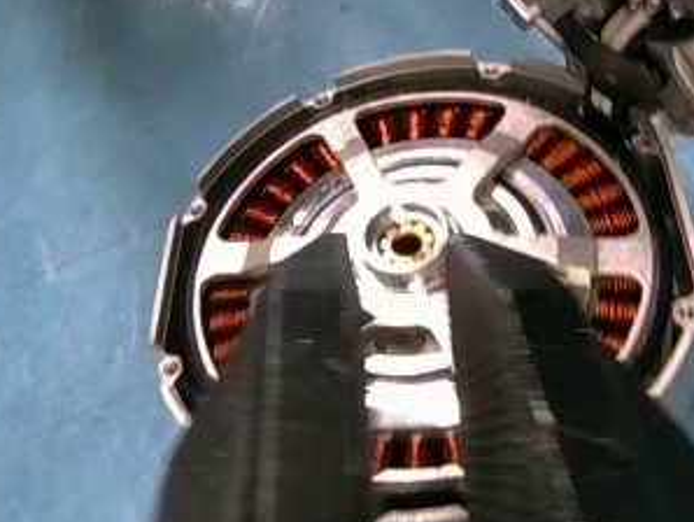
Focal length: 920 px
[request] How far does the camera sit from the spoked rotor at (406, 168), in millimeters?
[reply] About 168 mm
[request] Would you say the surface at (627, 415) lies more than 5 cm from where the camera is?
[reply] Yes
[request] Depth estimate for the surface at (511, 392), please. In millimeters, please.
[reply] About 75 mm
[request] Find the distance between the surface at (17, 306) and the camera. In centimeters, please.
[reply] About 20.5 cm
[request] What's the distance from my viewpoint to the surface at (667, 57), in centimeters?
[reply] About 13.4 cm
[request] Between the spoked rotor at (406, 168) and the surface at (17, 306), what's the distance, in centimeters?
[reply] About 9.7 cm
